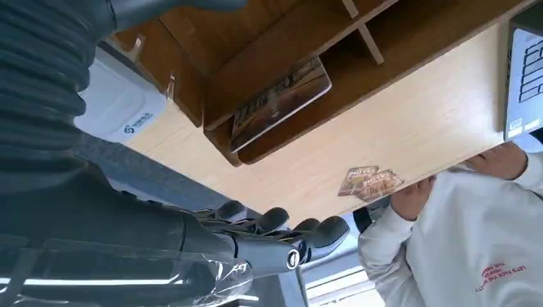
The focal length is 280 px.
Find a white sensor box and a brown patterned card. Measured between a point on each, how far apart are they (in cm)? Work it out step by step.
White sensor box: pixel (118, 105), depth ~ 24.7 cm
Brown patterned card: pixel (279, 102), depth ~ 13.0 cm
Difference in the image plane ~ 14.2 cm
Depth difference = 24.7 - 13.0 = 11.7 cm
Distance = sqrt(difference in the image plane**2 + depth difference**2) = sqrt(14.2**2 + 11.7**2) = 18.4 cm
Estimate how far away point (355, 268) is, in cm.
346.4
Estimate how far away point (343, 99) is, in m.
0.145
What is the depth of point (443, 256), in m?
0.762
